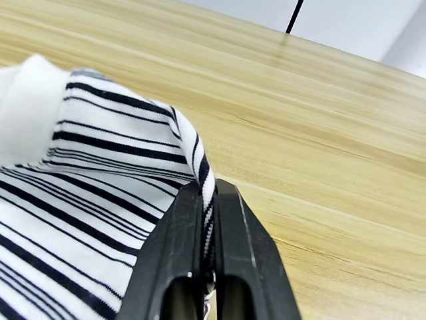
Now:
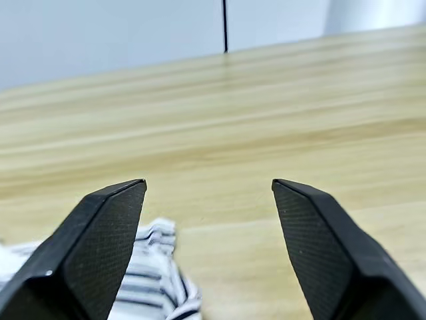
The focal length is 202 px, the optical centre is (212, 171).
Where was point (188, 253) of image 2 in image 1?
hidden
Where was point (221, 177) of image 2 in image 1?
[257, 142]
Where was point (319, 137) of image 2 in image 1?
[360, 147]
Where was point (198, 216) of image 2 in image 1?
[228, 166]
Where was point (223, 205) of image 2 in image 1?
[255, 168]
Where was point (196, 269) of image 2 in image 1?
hidden
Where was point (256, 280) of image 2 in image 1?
hidden
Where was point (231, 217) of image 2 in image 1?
[260, 181]
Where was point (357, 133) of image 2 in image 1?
[394, 159]
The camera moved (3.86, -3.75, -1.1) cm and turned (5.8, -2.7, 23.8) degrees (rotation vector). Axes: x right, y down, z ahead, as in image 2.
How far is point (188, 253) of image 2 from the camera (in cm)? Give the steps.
In image 1: hidden, so can't triangulate
Estimated depth ≈ 17.1 cm
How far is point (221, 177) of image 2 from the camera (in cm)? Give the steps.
In image 1: (257, 142)
Lens distortion: small
Corrected for the turn = (257, 142) rotated by (-5.8, 2.7, -23.8) degrees = (255, 144)
Parallax in x = 255 - 221 = 34 px
Pixels from centre = 255 - 212 = 43 px
Depth = (focal length · move right - pixels from centre · move ahead) / parallax = (202 · 3.86 - 43 · (-1.1)) / 34 = (779.72 - (-47.3)) / 34 = 827.02 / 34 = 24.3 cm
